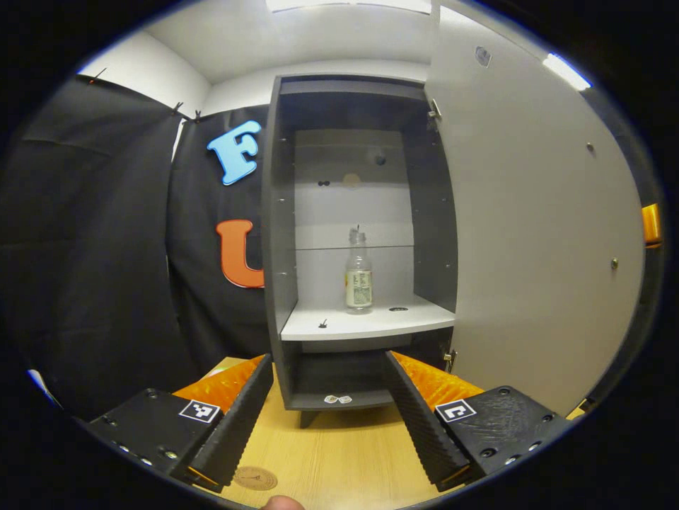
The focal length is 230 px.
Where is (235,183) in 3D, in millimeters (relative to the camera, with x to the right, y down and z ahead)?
(-458, -359, 879)

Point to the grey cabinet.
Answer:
(279, 234)

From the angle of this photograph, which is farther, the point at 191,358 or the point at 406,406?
the point at 191,358

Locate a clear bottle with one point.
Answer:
(358, 279)

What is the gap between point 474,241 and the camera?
349 mm

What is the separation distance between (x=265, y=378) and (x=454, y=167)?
47.9cm

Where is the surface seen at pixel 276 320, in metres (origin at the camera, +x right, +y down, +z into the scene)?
(-0.107, 0.127, 0.362)

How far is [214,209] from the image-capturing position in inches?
34.18

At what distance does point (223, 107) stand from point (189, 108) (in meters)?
0.210

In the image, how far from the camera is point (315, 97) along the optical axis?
0.412 metres

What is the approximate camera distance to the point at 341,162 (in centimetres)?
65.5

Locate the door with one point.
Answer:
(533, 234)

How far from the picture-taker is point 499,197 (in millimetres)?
270

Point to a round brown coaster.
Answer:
(255, 479)

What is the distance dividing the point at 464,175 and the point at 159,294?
1102 millimetres

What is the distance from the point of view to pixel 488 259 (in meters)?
0.312

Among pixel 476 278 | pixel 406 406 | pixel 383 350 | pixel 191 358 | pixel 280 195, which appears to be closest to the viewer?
pixel 406 406

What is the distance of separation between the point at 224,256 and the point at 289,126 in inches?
24.66

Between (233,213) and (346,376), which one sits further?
(233,213)

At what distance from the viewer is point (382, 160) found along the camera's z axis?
66.0cm

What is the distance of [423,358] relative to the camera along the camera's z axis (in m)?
0.528
